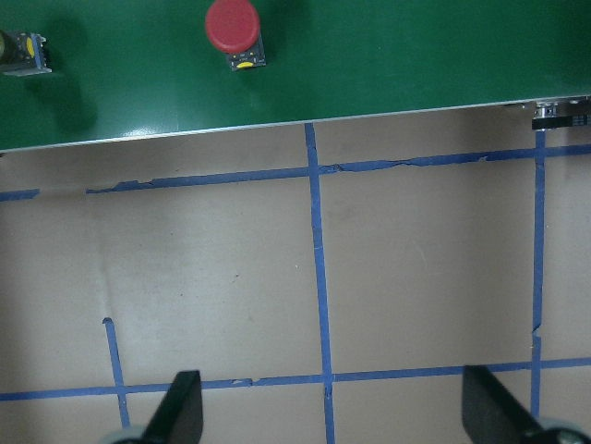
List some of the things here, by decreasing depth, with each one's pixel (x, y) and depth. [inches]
- green board: [133, 68], 14.8 in
- red push button: [232, 26], 12.0 in

